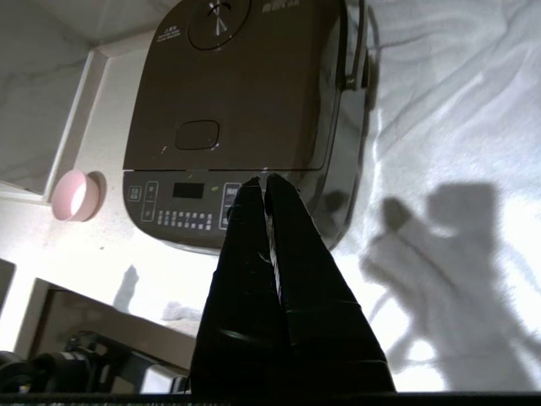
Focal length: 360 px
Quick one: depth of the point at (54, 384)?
21.6 inches

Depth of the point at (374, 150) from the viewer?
19.3 inches

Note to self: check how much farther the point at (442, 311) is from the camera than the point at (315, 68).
2.6 inches

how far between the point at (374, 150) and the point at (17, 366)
23.3 inches

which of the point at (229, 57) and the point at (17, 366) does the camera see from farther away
the point at (17, 366)

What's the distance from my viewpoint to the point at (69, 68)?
32.2 inches

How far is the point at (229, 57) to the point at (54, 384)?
22.0 inches

